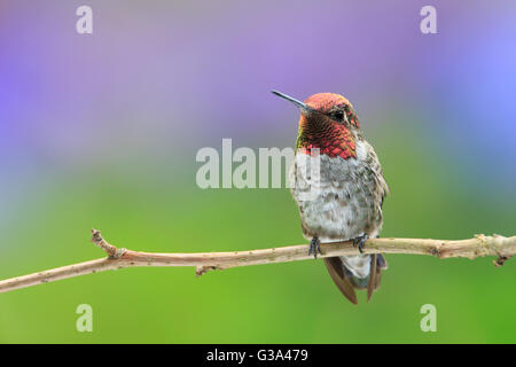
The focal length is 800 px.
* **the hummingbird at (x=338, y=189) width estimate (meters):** 0.036
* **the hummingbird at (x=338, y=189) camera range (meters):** 0.308
